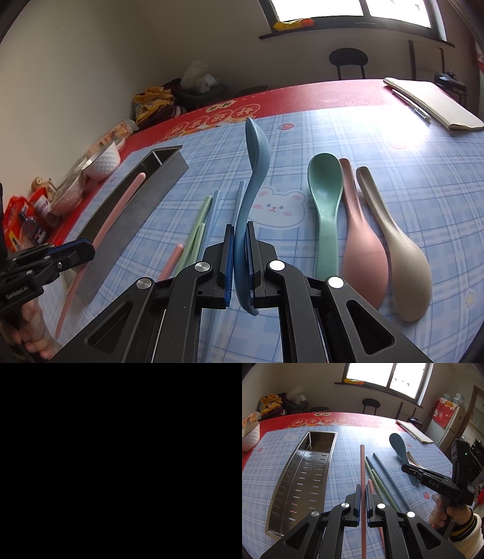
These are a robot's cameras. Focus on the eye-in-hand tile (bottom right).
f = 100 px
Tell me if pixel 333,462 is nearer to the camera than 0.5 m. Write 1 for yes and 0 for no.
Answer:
1
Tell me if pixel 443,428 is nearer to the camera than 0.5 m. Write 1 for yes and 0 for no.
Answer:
0
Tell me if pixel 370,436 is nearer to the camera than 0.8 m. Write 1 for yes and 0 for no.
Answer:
1
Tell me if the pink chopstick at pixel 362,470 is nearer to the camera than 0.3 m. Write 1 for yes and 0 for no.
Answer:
1
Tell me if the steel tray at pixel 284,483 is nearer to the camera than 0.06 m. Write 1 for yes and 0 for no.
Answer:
0
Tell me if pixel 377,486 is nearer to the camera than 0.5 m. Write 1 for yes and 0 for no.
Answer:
1
